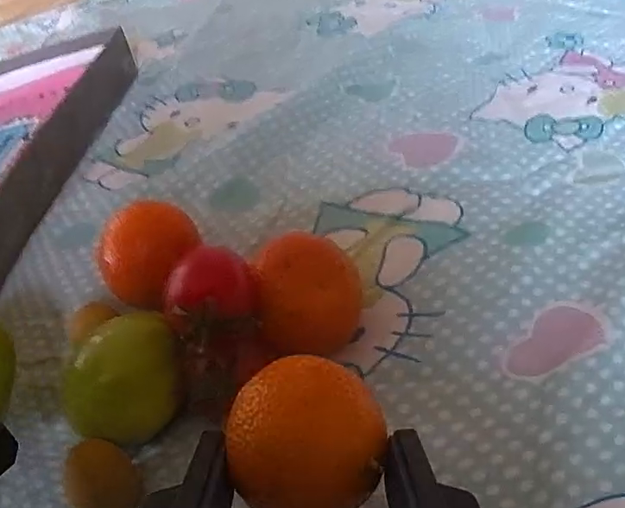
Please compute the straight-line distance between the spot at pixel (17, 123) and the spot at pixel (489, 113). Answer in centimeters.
Roughly 31.8 centimeters
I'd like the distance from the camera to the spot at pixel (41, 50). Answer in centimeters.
Roughly 36.6 centimeters
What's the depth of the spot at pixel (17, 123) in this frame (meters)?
Roughly 0.340 meters
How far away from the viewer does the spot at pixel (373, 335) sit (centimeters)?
Roughly 17.9 centimeters
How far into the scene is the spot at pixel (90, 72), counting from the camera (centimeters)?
Roughly 30.6 centimeters
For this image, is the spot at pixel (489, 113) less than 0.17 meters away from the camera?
No
